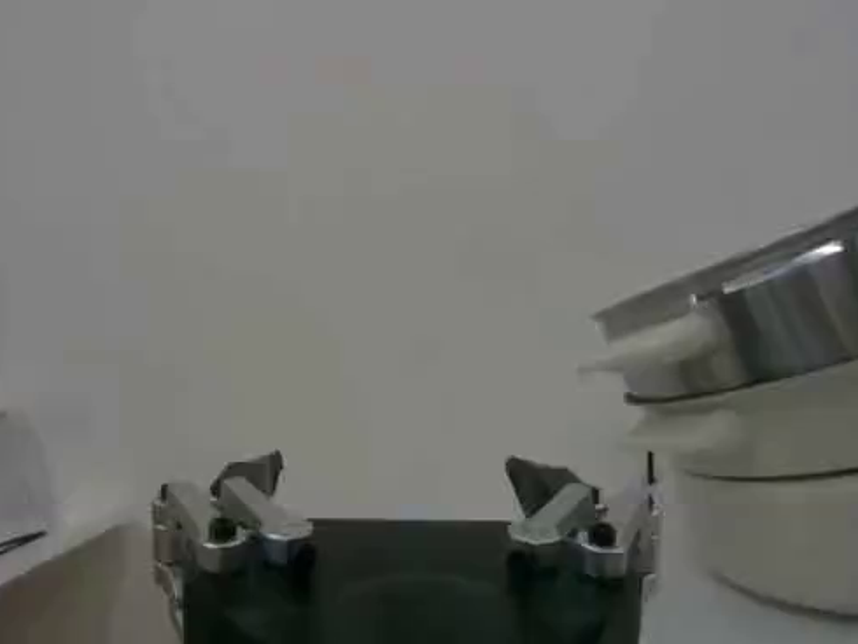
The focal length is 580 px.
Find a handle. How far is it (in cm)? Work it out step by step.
Position in the image: (676, 340)
Edges: (590, 372), (717, 325)
Span in the image = sqrt((717 - 590)^2 + (372 - 325)^2) = 135 px
Real span ≈ 8.6 cm
Depth = focal length * real span / span in the image = 580 * 8.6 / 135 = 36.9 cm
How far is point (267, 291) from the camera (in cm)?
68.9
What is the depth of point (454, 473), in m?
0.696
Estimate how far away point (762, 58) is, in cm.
76.1
